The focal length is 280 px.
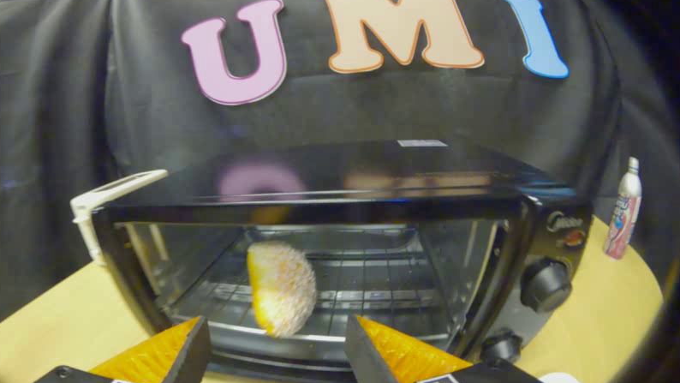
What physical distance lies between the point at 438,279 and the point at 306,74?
0.548 meters

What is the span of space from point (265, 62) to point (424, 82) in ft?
1.201

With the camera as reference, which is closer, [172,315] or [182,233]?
[172,315]

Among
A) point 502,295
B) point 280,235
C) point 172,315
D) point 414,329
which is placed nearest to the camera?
point 502,295

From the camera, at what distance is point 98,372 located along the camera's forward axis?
0.050m

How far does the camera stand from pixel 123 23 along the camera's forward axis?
559mm

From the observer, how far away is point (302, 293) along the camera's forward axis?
0.617ft

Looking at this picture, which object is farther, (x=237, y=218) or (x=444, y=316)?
(x=444, y=316)

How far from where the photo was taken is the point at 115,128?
0.658 meters

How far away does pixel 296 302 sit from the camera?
181 mm

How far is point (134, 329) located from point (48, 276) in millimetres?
537

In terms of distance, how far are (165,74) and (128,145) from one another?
0.288m

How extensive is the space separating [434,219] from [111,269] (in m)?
0.233

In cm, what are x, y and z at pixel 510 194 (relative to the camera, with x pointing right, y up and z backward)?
(9.0, 0.0, -12.7)

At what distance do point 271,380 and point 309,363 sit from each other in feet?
0.127

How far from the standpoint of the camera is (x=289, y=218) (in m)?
0.139

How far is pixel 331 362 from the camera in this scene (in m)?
0.197

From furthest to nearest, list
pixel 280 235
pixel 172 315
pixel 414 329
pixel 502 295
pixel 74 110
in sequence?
pixel 74 110 → pixel 280 235 → pixel 414 329 → pixel 172 315 → pixel 502 295

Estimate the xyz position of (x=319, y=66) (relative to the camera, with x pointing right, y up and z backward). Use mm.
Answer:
(-33, 324, -576)

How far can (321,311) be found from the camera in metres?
0.263

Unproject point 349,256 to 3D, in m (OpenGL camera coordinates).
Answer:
(0.015, -0.097, -0.361)

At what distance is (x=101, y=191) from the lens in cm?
40.3

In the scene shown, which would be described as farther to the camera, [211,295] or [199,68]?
[199,68]
